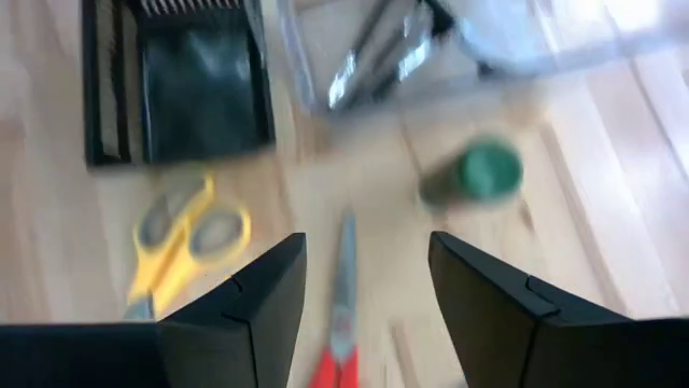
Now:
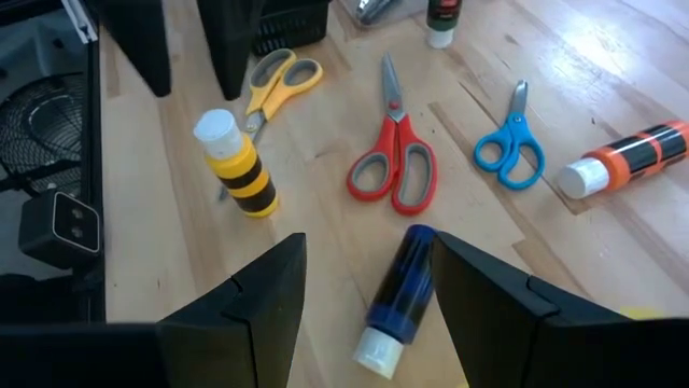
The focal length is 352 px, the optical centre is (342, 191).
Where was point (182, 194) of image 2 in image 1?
out of view
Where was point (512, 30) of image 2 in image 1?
[534, 200]
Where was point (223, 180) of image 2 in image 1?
out of view
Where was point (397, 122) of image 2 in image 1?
[340, 362]
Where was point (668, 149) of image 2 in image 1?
out of view
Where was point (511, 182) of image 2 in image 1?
out of view
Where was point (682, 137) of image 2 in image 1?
out of view
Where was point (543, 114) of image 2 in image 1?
hidden
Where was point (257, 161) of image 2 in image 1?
out of view
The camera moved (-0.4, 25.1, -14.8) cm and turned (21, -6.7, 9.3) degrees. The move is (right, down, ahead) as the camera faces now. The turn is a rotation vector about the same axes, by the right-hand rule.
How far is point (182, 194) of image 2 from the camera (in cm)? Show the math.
Same point in image 1: out of view, so can't triangulate
Depth by eye ≈ 31.6 cm
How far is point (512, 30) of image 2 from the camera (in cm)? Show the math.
Same point in image 1: (534, 200)
Lens distortion: small
Corrected for the turn = (534, 200) rotated by (-21, 6.7, -9.3) degrees = (617, 301)
Parallax in y = 301 - 30 = 271 px
Pixels from centre = 301 - 191 = 110 px
Depth = (focal length · move down - pixels from centre · move ahead) / parallax = (352 · 25.1 - 110 · (-14.8)) / 271 = (8835.2 - (-1628)) / 271 = 10463.2 / 271 = 38.6 cm
